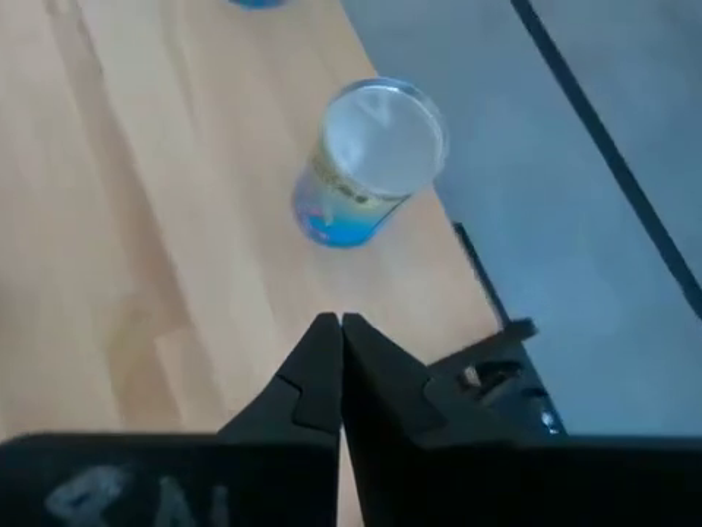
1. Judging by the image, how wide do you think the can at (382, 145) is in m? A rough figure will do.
0.06 m
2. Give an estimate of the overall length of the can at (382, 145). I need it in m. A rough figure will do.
0.11 m
